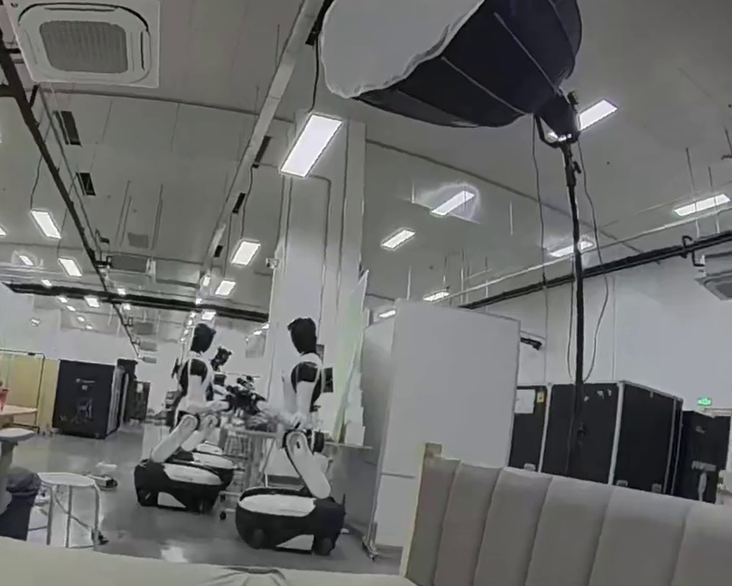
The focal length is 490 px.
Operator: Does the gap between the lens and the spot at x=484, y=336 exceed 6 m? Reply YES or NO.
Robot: NO.
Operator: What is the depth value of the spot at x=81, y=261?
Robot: 7.20 m.
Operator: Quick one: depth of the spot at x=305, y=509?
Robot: Roughly 2.85 m.
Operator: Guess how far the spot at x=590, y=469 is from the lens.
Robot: Close to 3.82 m.
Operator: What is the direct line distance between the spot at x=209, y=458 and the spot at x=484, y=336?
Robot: It comes to 2.52 m.
